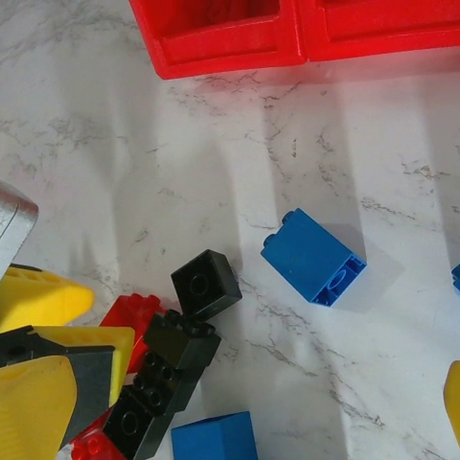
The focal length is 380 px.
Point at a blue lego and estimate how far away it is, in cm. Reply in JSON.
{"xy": [313, 255], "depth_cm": 18.4}
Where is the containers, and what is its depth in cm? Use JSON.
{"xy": [240, 38], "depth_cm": 23.4}
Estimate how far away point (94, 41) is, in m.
0.390
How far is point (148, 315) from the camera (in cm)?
23.6
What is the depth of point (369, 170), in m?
0.215
